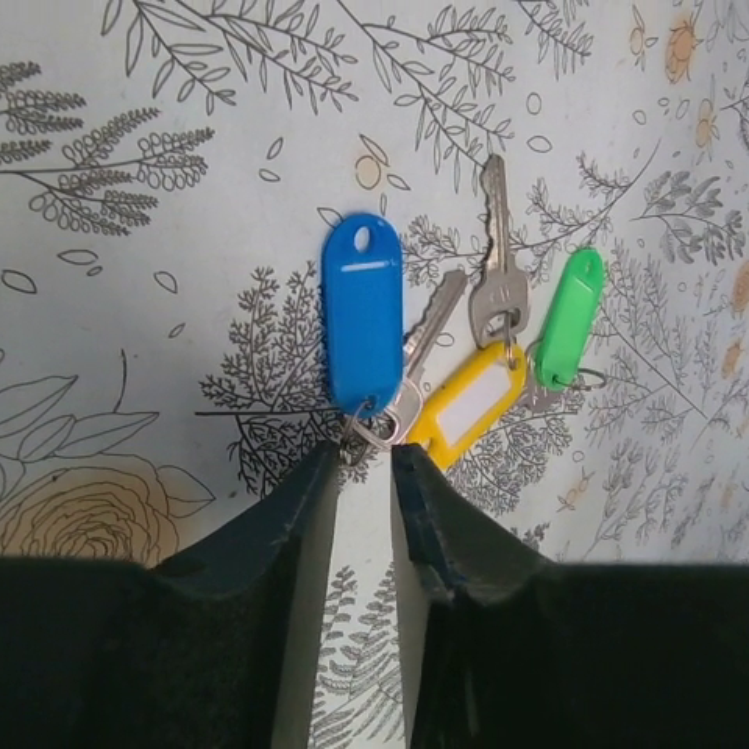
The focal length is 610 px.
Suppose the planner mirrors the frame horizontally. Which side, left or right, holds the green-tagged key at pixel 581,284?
Left.

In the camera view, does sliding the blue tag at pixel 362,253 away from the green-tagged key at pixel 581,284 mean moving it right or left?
Left.

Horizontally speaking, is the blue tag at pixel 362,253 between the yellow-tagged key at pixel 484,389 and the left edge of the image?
Yes.

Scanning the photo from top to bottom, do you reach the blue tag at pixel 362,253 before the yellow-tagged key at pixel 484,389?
Yes.

